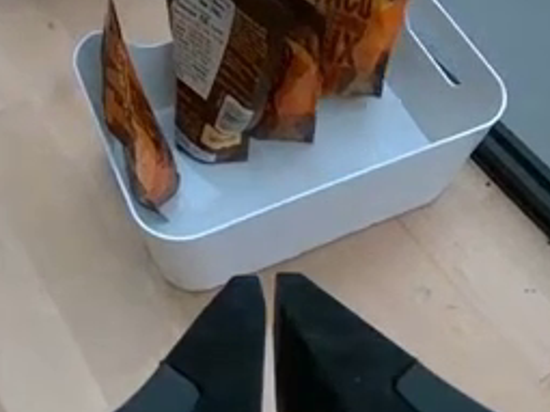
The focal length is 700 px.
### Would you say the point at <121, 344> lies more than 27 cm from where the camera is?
yes

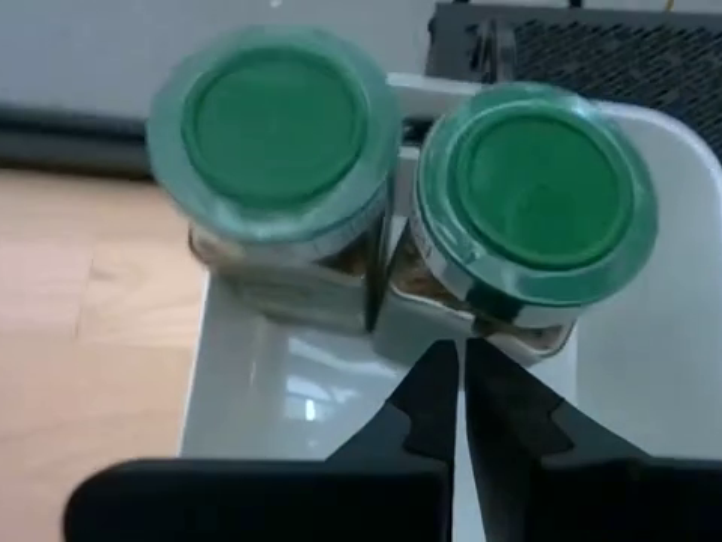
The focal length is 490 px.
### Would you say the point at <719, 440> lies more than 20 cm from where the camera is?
no

